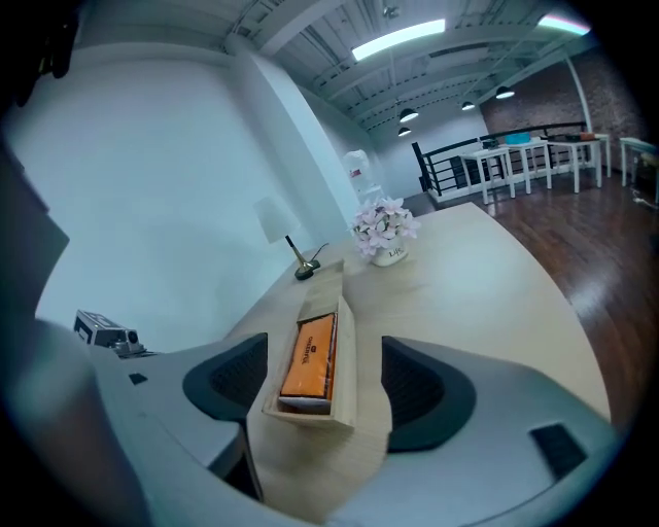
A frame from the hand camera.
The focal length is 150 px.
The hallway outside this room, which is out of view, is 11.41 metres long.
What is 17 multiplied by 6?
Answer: 102
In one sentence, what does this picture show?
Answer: A gripper reaches over a pale wooden table toward an orange package in an open wooden box, with a lamp and a pot of flowers beyond it.
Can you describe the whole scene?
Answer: A gripper with dark finger pads is positioned over a light wooden table, around an open wooden box holding an orange package. A small lamp and a white pot of pale pink flowers stand farther back on the table. Beyond is a large room with white walls, a dark wood floor, white tables, a black railing and a brick wall.
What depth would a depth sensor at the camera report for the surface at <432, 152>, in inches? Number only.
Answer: 84.6
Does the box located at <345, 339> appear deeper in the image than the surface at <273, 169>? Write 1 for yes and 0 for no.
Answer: 0
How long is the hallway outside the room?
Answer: 11.41 metres
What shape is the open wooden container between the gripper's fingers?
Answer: A long rectangle
